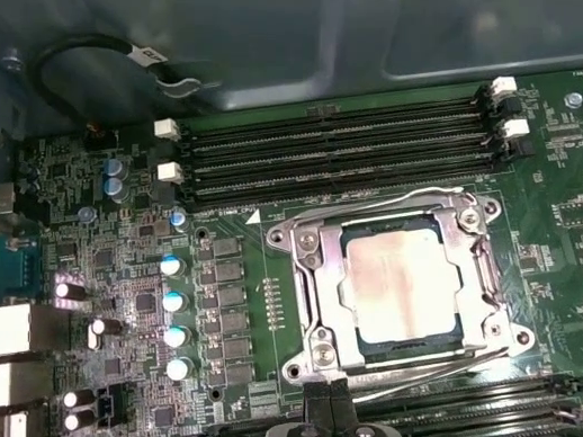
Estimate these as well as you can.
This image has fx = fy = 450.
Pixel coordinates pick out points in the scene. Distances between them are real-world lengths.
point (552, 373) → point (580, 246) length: 5.7 centimetres
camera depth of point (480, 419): 17.0 centimetres
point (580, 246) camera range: 19.1 centimetres
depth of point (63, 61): 16.3 centimetres
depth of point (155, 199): 20.1 centimetres
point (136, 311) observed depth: 18.8 centimetres
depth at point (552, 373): 17.7 centimetres
